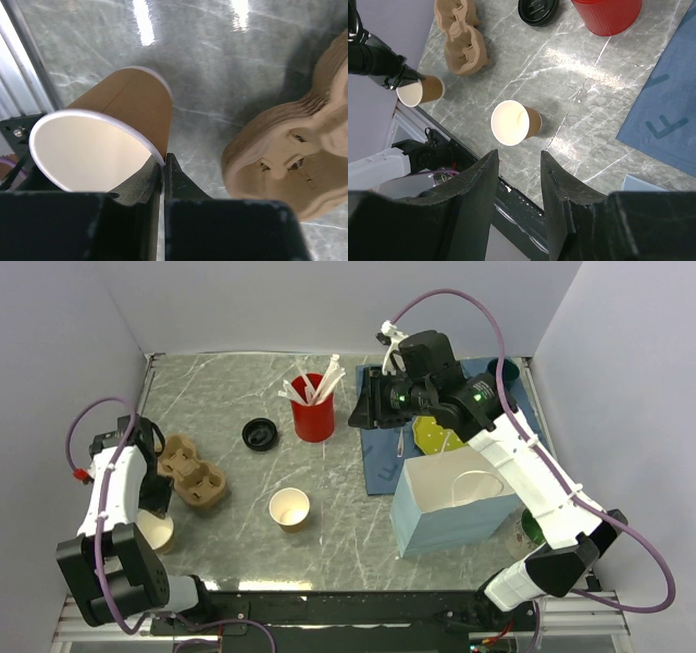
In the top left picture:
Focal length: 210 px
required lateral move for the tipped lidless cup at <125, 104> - left
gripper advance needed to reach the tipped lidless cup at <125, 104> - 13 mm
